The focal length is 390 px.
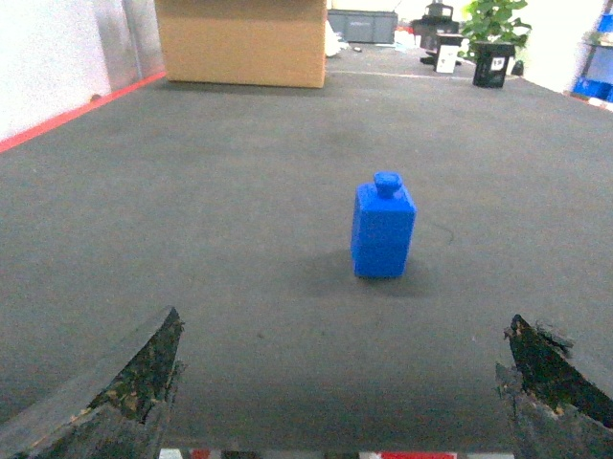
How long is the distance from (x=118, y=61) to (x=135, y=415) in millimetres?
1178

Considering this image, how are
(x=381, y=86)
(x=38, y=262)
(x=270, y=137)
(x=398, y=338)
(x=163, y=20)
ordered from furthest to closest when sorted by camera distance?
(x=381, y=86) → (x=163, y=20) → (x=270, y=137) → (x=38, y=262) → (x=398, y=338)

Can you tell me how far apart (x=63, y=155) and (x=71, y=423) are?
25.92 inches

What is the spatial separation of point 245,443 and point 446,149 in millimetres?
604

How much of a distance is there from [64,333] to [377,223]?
254 mm

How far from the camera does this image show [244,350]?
0.280m

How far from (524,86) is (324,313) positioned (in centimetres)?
137.2

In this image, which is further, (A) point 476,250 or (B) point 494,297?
(A) point 476,250

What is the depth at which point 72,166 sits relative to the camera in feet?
1.819

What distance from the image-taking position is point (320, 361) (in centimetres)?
27.6

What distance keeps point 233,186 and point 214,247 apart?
146 millimetres

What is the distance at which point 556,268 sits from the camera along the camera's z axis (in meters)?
0.375

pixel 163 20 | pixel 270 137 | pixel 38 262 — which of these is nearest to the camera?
pixel 38 262

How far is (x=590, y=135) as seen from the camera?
0.815 meters

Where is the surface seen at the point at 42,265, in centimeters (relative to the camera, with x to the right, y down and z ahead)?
(-24.9, 2.4, 35.3)

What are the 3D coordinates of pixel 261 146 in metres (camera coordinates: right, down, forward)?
(-0.091, -0.158, 0.659)

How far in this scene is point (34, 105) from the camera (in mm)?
727

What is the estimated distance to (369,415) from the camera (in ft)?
0.819

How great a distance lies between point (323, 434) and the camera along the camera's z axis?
23.9cm

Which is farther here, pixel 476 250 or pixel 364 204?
pixel 476 250

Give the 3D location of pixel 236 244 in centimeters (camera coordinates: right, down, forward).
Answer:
(-8.0, 0.5, 39.2)

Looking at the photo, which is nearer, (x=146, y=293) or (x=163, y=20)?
(x=146, y=293)

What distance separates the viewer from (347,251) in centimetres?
38.4
